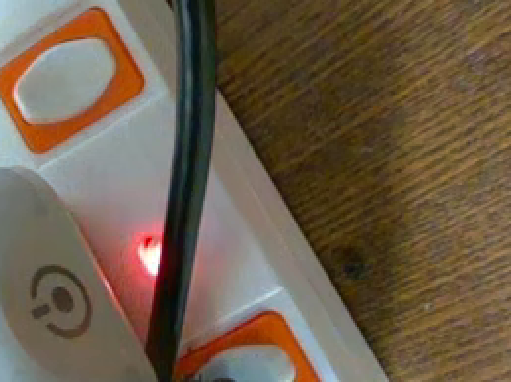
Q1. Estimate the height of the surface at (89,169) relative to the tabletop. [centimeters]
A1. It's 2.6 centimetres up.

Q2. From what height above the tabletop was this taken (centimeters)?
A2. The camera is at 10.9 centimetres.

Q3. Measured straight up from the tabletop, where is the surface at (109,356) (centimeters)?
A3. Its height is 4.2 centimetres.

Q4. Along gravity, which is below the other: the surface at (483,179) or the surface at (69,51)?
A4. It's the surface at (483,179).

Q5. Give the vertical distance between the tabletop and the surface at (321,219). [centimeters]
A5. Its height is 0.0 centimetres.

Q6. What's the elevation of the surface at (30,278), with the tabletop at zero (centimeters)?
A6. Its height is 4.7 centimetres.

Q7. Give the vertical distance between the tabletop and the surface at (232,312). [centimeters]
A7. Its height is 2.4 centimetres.

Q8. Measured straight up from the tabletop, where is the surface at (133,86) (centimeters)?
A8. It's 2.3 centimetres up.

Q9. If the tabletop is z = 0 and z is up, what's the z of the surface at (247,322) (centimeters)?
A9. Its height is 2.4 centimetres.

